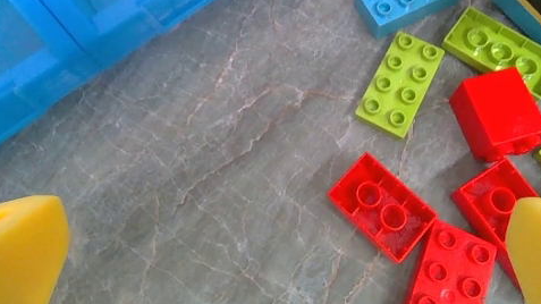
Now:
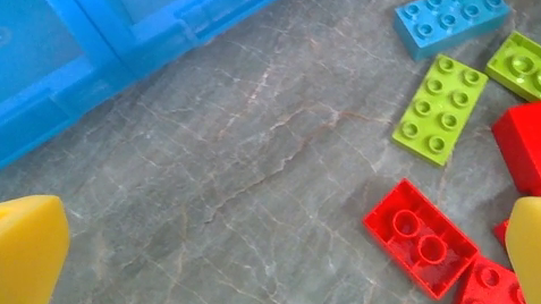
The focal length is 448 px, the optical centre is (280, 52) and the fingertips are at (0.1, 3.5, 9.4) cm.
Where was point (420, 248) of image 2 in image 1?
[382, 216]
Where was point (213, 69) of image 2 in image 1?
[179, 56]
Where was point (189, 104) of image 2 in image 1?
[157, 91]
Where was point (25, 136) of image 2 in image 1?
out of view
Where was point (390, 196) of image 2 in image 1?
[353, 170]
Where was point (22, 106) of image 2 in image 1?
out of view
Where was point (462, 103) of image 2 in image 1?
[420, 78]
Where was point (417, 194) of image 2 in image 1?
[379, 166]
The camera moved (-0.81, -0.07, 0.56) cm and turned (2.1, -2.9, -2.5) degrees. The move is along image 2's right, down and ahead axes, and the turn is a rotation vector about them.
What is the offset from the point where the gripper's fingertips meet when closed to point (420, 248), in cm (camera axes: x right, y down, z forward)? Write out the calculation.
In image 1: (382, 216)
Lens distortion: small
Corrected for the turn = (382, 216) rotated by (-2.1, 2.9, 2.5) degrees = (400, 242)
Shift in x = 400 - 420 = -20 px
Pixels from centre = 400 - 280 = 120 px
Depth = (focal length * move right - pixels from centre * move ahead) / shift = (448 * (-0.81) - 120 * 0.56) / (-20) = (-362.88 - 67.2) / (-20) = -430.08 / (-20) = 21.5 cm
Right of the camera = (x - centre x) * depth / focal length = (420 - 280) * 21.5 / 448 = 6.7 cm
Down from the camera = (y - centre y) * depth / focal length = (248 - 52) * 21.5 / 448 = 9.4 cm
From the fingertips = (right, down, depth) - fingertips = (6.7, 9.4, 21.5) - (0.1, 3.5, 9.4) = (6.6, 5.9, 12.1) cm
If I closed now, would that point be between the fingertips? no
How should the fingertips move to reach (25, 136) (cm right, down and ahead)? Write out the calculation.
In image 1: out of view, so can't triangulate
Depth ~ 25.3 cm
Right of the camera ~ -14.6 cm
Down from the camera ~ 4.8 cm
From the fingertips = (right, down, depth) - fingertips = (-14.6, 4.8, 25.3) - (0.1, 3.5, 9.4) = (-14.7, 1.3, 15.9) cm
If I closed now, would that point be between the fingertips? no
